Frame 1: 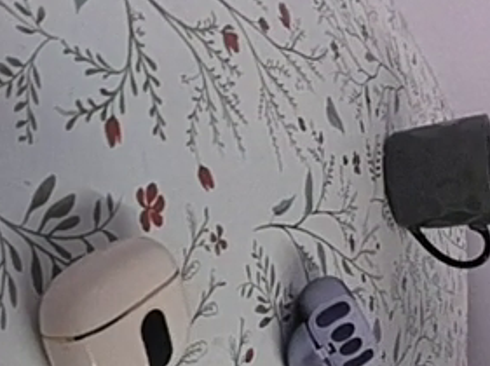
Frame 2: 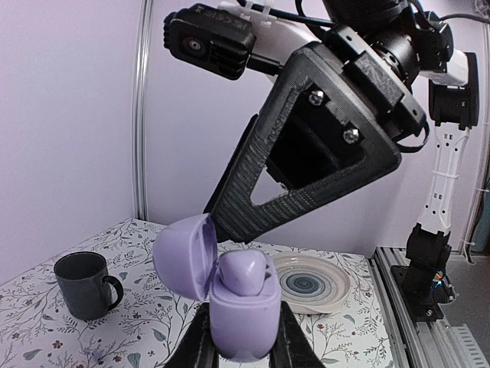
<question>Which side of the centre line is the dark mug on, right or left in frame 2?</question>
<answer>left</answer>
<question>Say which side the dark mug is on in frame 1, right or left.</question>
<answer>right</answer>
